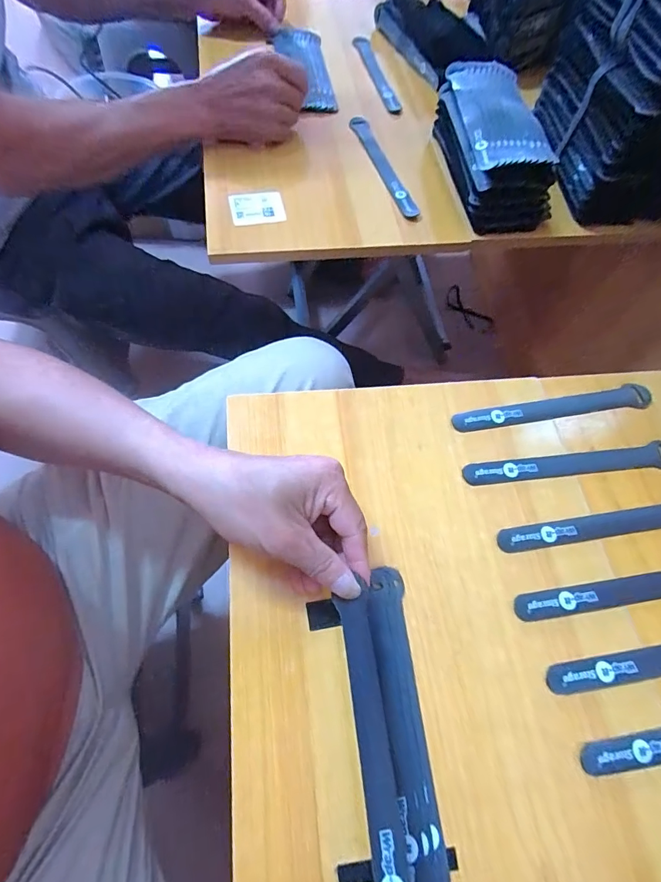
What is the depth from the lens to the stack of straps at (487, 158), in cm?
50.5
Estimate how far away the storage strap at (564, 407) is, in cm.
39.1
